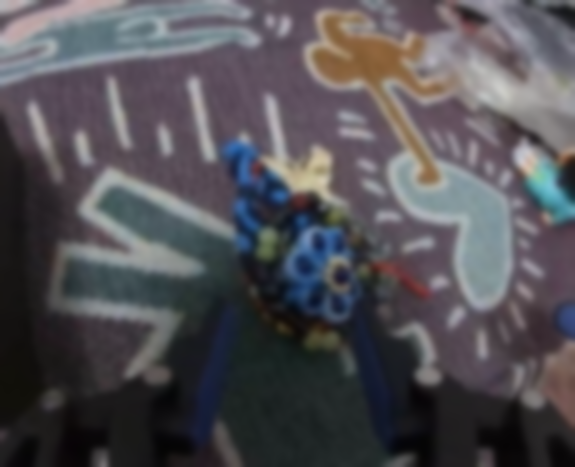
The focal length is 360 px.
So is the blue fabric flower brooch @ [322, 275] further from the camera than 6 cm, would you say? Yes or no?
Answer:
yes
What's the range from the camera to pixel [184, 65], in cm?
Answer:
The depth is 19.7 cm.
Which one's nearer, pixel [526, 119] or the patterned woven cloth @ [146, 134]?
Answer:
The patterned woven cloth @ [146, 134], I think.
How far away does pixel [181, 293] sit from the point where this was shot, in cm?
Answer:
It's roughly 14.2 cm from the lens.
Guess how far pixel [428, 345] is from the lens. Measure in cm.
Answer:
The depth is 16.7 cm.
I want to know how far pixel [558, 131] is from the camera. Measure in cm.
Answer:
24.2 cm, roughly.
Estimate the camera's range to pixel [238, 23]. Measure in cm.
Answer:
The depth is 23.2 cm.
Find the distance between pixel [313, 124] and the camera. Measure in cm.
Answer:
I'd say 20.8 cm.
